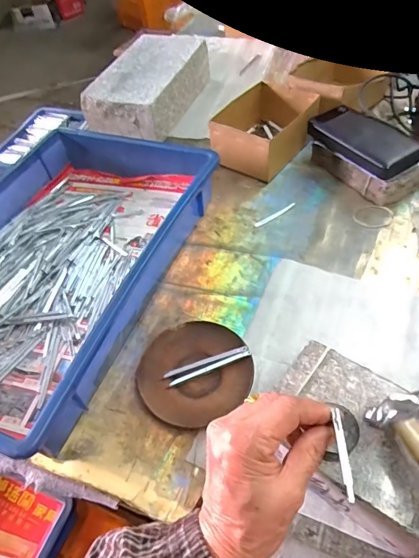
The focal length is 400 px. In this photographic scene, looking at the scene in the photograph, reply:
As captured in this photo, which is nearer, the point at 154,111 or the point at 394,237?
the point at 394,237

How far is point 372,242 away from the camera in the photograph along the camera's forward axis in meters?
0.524

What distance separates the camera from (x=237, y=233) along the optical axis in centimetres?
54.7

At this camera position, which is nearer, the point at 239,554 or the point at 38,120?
the point at 239,554

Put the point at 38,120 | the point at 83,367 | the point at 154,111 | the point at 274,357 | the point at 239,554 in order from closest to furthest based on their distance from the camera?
the point at 239,554 < the point at 83,367 < the point at 274,357 < the point at 154,111 < the point at 38,120

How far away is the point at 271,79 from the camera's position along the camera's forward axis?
0.677 m

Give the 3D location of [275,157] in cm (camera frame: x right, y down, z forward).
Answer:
(9.7, -17.9, 58.9)

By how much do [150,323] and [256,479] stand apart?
0.265 metres

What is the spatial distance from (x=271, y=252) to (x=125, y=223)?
0.213m

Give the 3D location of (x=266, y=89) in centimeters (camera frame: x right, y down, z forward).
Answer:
(9.6, -32.1, 67.4)

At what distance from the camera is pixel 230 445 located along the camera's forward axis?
0.782 feet

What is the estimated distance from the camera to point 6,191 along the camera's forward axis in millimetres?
557

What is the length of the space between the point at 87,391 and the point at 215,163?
0.325 metres

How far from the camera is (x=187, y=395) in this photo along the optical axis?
408 millimetres

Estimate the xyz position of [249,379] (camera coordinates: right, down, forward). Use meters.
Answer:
(0.041, 0.102, 0.408)

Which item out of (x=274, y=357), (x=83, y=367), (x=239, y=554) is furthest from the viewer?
(x=274, y=357)

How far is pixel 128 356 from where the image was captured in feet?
1.466

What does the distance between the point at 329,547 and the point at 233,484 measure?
0.469 ft

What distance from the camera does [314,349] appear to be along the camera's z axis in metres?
0.365

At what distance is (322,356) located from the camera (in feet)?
1.175

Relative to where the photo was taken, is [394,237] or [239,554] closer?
[239,554]

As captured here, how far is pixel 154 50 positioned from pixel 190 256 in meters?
0.460

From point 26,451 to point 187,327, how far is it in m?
0.194
